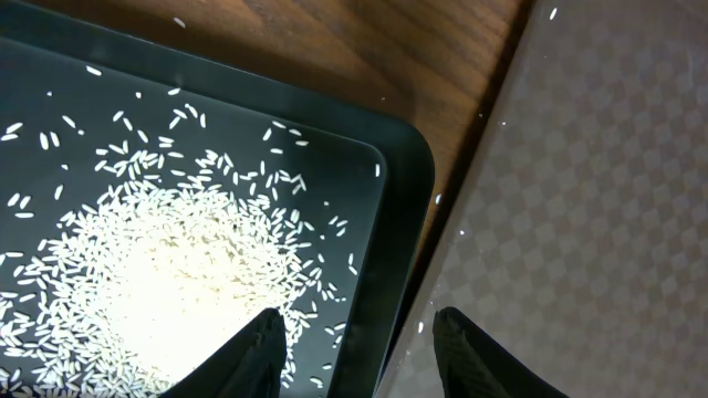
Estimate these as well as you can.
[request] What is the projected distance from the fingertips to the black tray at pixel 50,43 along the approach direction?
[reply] about 0.097 m
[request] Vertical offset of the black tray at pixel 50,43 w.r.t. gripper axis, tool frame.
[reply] 0.065 m up
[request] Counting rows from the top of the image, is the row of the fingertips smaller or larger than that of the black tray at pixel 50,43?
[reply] larger
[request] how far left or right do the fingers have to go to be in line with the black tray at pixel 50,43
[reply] 0.132 m left
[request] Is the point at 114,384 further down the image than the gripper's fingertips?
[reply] yes
